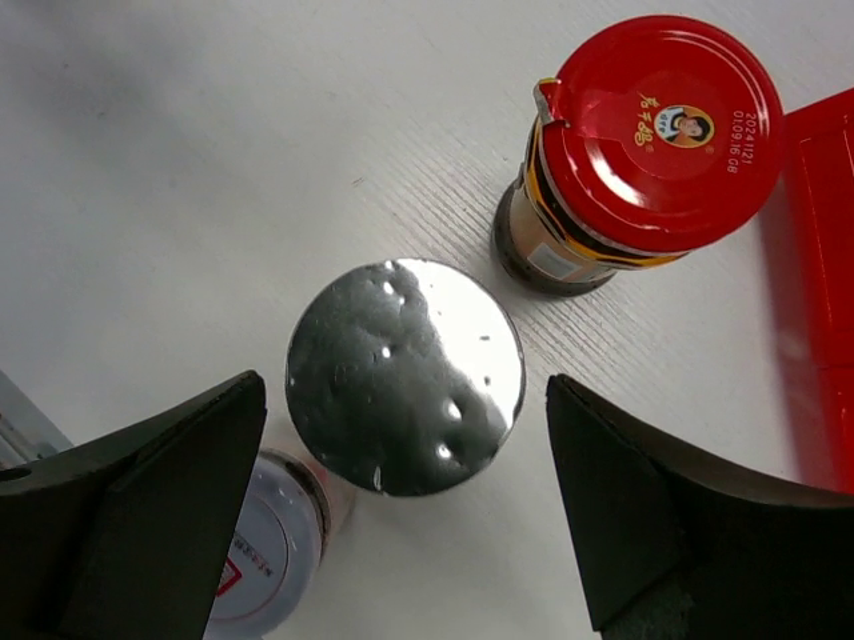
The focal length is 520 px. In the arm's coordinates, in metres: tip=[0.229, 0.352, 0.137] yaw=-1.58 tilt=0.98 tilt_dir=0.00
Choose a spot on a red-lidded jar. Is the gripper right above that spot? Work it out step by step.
Red-lidded jar: pixel (654, 156)
Going straight down, the gripper lands at: (405, 385)
Offset right in the image ≈ 0.065 m
Offset up in the image ≈ 0.061 m
Image right, in the arm's axes = (cos(yaw), sin(yaw)) = (cos(-1.58), sin(-1.58)) = (-0.009, -1.000)
Image up, in the arm's axes = (-sin(yaw), cos(yaw)) = (1.000, -0.009)
Move = offset right × image right + offset up × image up = 0.065 × (-0.009, -1.000) + 0.061 × (1.000, -0.009) = (0.060, -0.066) m
New position = tip + move = (0.229, 0.352) + (0.060, -0.066) = (0.289, 0.286) m
Distance to move = √(0.060² + (-0.066)²) = 0.089 m
Lined up (within 0.02 m)? 0.089 ≥ 0.02, so no
